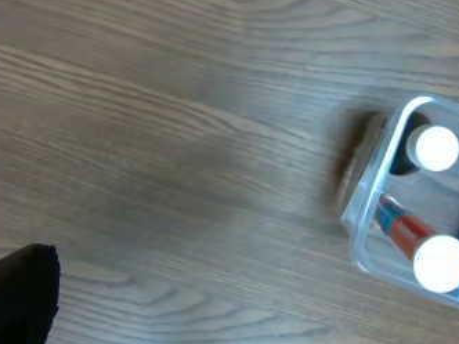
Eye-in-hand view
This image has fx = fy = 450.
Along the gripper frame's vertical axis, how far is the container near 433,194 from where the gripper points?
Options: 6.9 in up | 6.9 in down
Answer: 6.9 in down
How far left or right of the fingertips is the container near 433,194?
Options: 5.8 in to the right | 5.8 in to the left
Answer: 5.8 in to the right
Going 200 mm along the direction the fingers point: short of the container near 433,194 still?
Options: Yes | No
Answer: Yes
